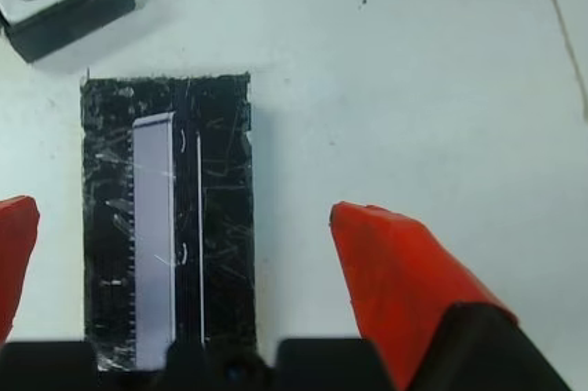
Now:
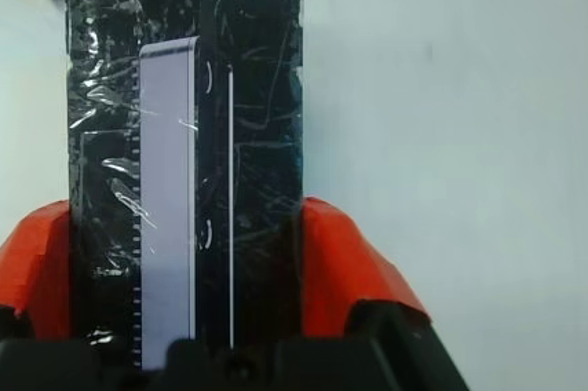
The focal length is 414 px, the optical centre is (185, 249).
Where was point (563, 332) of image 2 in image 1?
[553, 221]
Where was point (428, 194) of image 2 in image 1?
[391, 131]
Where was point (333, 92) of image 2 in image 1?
[282, 66]
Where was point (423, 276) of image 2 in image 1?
[402, 204]
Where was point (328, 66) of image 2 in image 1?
[271, 44]
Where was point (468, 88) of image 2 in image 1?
[408, 23]
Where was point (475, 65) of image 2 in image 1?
out of view
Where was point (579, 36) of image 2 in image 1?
out of view
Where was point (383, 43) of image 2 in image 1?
[316, 7]
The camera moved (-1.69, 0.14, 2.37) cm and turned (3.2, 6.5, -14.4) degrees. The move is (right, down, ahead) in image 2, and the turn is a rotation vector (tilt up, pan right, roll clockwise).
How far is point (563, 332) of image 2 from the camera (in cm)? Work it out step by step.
Same point in image 1: (553, 221)
Lens distortion: small
With the camera's turn undone = (553, 221) rotated by (-3.2, -6.5, 14.4) degrees = (471, 325)
Shift in x = 471 − 563 = -92 px
Pixels from centre = 471 − 185 = 286 px
Depth = (focal length × move right − pixels from centre × move ahead) / shift = (414 × (-1.69) − 286 × 2.37) / (-92) = (-699.66 − 677.82) / (-92) = -1377.48 / (-92) = 15.0 cm
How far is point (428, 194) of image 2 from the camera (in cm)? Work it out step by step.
Same point in image 1: (391, 131)
Lens distortion: small
With the camera's turn undone = (391, 131) rotated by (-3.2, -6.5, 14.4) degrees = (352, 206)
Shift in x = 352 − 428 = -76 px
Pixels from centre = 352 − 185 = 167 px
Depth = (focal length × move right − pixels from centre × move ahead) / shift = (414 × (-1.69) − 167 × 2.37) / (-76) = (-699.66 − 395.79) / (-76) = -1095.45 / (-76) = 14.4 cm
